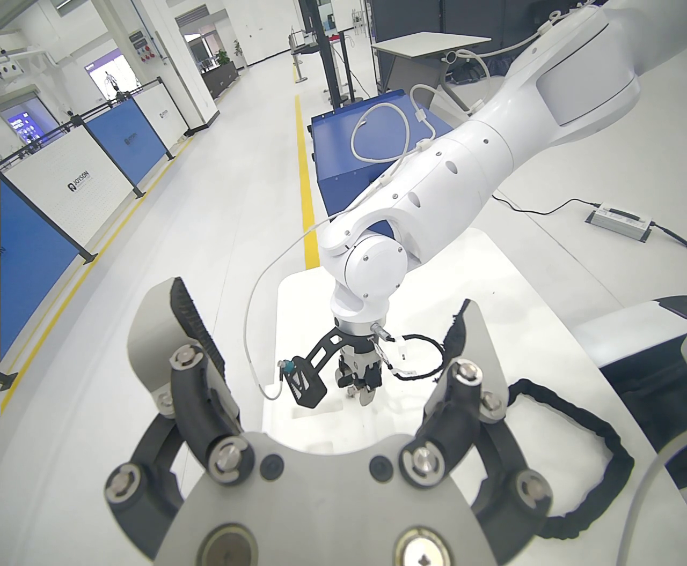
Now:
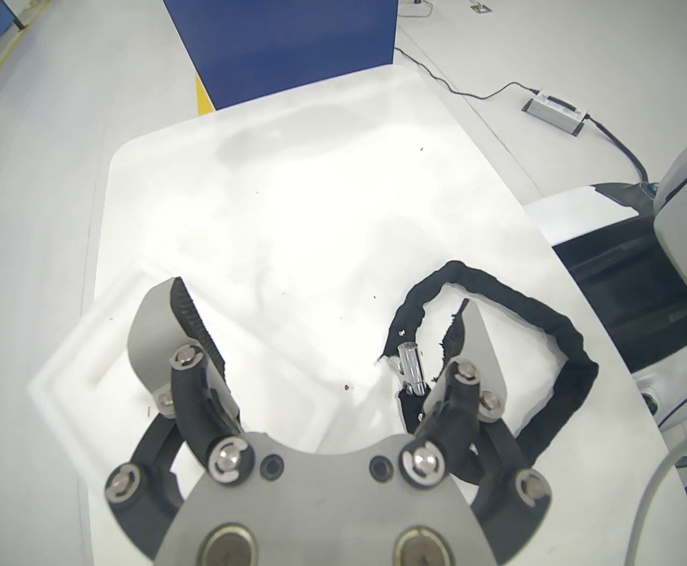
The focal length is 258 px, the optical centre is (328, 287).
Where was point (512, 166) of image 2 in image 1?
[582, 274]
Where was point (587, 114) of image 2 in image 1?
[652, 222]
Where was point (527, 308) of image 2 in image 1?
[579, 415]
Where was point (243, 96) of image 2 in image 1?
hidden
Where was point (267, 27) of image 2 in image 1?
hidden
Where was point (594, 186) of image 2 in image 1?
[658, 301]
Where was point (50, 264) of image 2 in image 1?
hidden
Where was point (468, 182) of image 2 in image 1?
[531, 319]
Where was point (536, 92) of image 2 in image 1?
[598, 205]
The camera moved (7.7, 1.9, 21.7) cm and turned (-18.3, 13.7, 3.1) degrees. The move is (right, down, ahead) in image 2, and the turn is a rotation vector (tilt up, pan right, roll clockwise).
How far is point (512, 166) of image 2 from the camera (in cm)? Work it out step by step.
In image 1: (582, 274)
Lens distortion: too large to triangulate
Depth by eye ≈ 112.2 cm
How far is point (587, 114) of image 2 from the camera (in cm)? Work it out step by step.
In image 1: (652, 222)
Lens distortion: too large to triangulate
Depth by eye ≈ 111.4 cm
